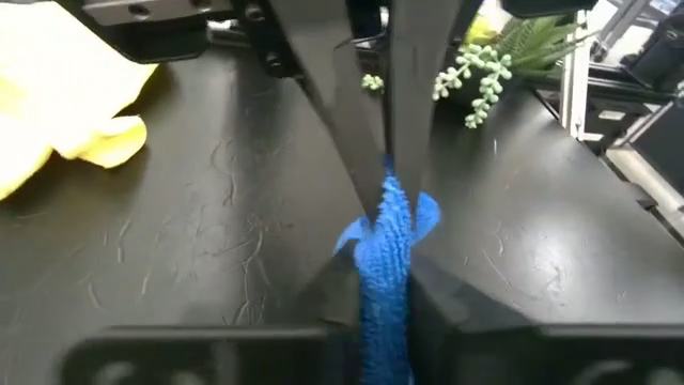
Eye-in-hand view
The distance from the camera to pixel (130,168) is 23.9 centimeters.
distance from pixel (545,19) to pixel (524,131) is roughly 11.6 centimeters
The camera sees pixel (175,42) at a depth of 13.4 centimeters.
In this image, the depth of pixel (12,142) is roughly 20.2 centimeters.
